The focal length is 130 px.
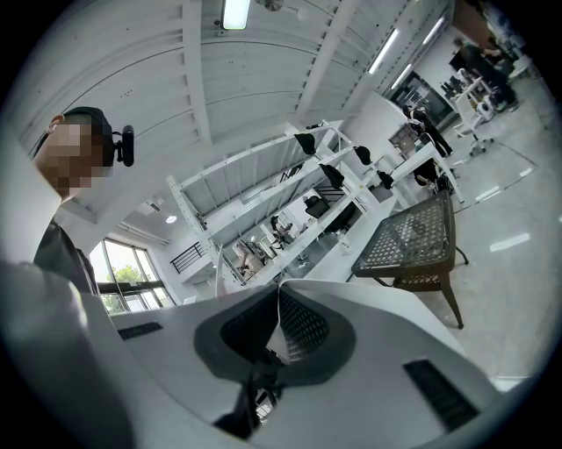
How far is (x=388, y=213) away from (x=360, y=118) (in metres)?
4.11

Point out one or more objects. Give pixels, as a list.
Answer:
- brown woven table (408,238)

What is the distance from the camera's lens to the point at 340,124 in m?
3.29

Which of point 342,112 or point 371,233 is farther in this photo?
point 342,112

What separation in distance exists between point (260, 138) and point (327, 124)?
3.463 feet

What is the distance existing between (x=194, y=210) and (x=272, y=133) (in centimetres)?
173.6

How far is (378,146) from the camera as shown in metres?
3.38

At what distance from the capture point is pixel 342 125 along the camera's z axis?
11.378ft

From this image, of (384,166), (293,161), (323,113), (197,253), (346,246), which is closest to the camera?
(346,246)

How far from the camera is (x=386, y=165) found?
136.14 inches

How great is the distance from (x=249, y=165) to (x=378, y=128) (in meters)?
4.48

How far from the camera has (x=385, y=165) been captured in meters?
3.50

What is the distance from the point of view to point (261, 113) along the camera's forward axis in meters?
1.72

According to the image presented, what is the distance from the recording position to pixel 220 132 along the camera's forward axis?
157.4 centimetres

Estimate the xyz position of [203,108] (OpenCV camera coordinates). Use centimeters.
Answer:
(-83.5, -119.8, 101.9)

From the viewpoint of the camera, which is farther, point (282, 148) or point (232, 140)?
point (232, 140)

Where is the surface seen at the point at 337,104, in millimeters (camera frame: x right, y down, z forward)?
(1353, -2856, 2475)

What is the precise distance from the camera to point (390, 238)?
735mm
